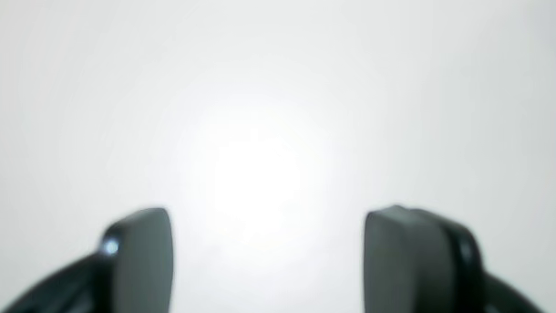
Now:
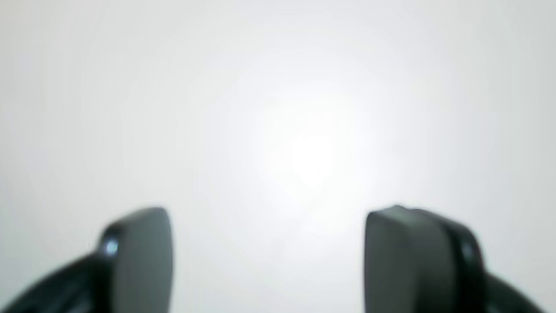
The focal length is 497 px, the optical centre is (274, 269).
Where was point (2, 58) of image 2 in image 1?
out of view
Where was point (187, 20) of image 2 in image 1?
[83, 80]
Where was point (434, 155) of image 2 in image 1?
[318, 218]
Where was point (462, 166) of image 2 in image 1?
[344, 228]
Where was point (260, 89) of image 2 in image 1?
[153, 151]
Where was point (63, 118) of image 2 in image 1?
out of view
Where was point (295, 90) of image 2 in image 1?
[188, 153]
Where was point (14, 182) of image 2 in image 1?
out of view
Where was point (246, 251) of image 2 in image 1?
out of view
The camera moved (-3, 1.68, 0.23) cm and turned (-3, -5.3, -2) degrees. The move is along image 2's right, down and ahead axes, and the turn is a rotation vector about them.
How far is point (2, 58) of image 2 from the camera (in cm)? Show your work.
In image 1: out of view, so can't triangulate
Depth ~ 31.8 cm
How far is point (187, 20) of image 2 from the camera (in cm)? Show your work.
In image 1: (83, 80)
Lens distortion: small
Without the rotation = (83, 80) rotated by (3, 5.3, 2) degrees = (138, 50)
Shift in x = 138 - 187 = -49 px
Pixels from centre = 138 - 274 = -136 px
Depth = (focal length * move right - pixels from centre * move ahead) / shift = (497 * (-3) - (-136) * 0.23) / (-49) = (-1491 - (-31.28)) / (-49) = -1459.72 / (-49) = 29.8 cm
